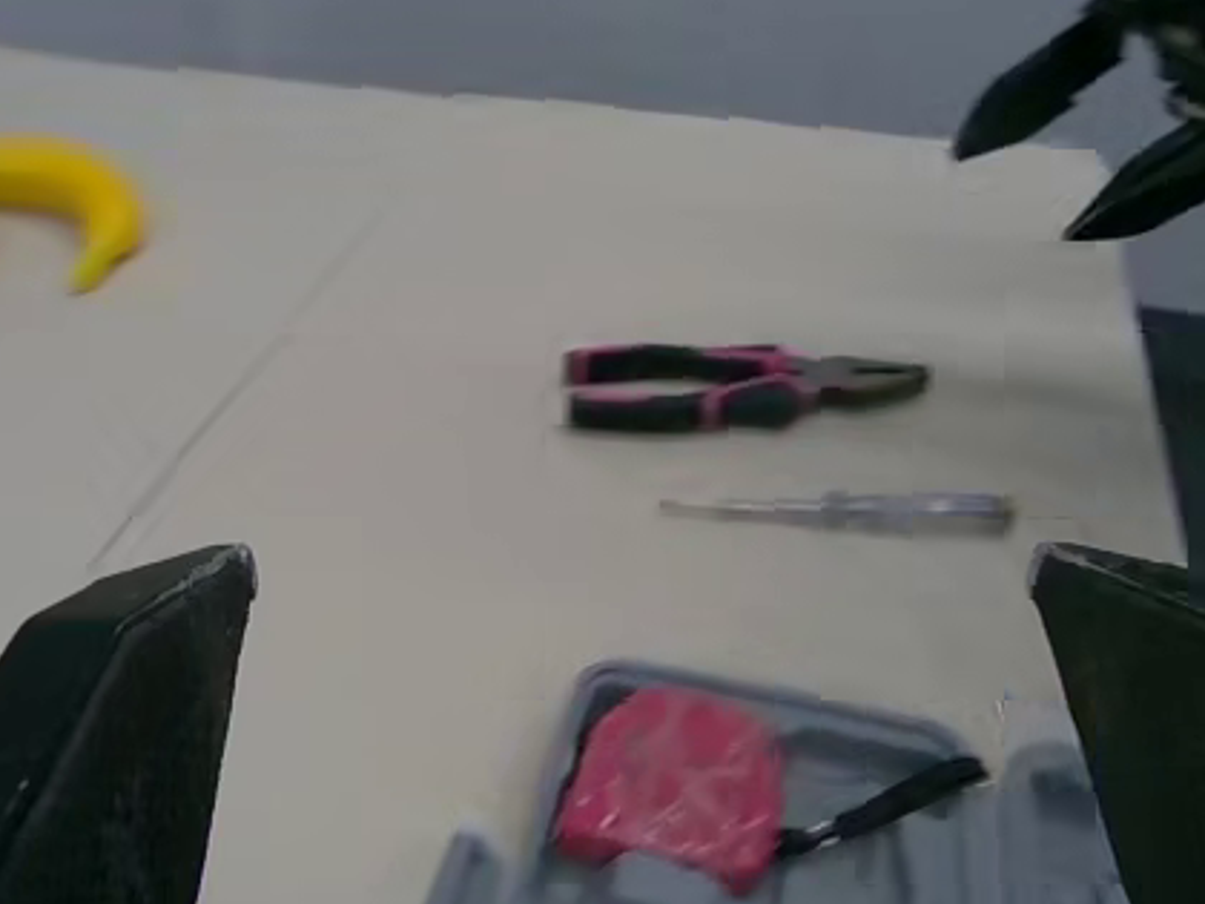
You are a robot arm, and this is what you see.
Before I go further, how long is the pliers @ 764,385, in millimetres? ~150 mm
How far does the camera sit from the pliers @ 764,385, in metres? ~0.47 m
